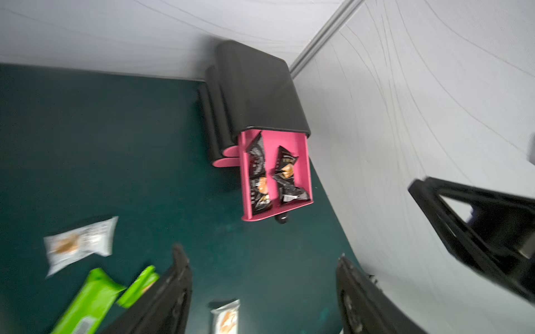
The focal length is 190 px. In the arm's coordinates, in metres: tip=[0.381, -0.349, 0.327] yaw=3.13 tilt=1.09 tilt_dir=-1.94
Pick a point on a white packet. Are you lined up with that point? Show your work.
White packet: pixel (73, 245)
Going straight down, the gripper lands at: (165, 272)
Error right in the picture ~ -0.130 m
Error up in the picture ~ 0.031 m
Picture right, in the arm's axes = (cos(yaw), sin(yaw)) = (cos(3.13), sin(3.13)) = (-1.000, 0.012)
Picture up, in the arm's axes = (-sin(yaw), cos(yaw)) = (-0.012, -1.000)
Move = error right * picture right + error up * picture up = -0.130 * (-1.000, 0.012) + 0.031 * (-0.012, -1.000) = (0.130, -0.033) m
Target = tip + move = (0.381, -0.349) + (0.130, -0.033) = (0.511, -0.382) m
Length of the move = sqrt(0.130**2 + (-0.033)**2) = 0.134 m
Lined up (within 0.02 m)? 0.134 >= 0.02, so no
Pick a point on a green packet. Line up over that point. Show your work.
Green packet: pixel (90, 306)
Going straight down, the gripper lands at: (165, 272)
Error right in the picture ~ -0.088 m
Error up in the picture ~ -0.039 m
Picture right, in the arm's axes = (cos(yaw), sin(yaw)) = (cos(3.13), sin(3.13)) = (-1.000, 0.012)
Picture up, in the arm's axes = (-sin(yaw), cos(yaw)) = (-0.012, -1.000)
Move = error right * picture right + error up * picture up = -0.088 * (-1.000, 0.012) + (-0.039) * (-0.012, -1.000) = (0.088, 0.038) m
Target = tip + move = (0.381, -0.349) + (0.088, 0.038) = (0.469, -0.311) m
Length of the move = sqrt(0.088**2 + 0.038**2) = 0.096 m
Lined up already (within 0.02 m)? 0.096 >= 0.02, so no
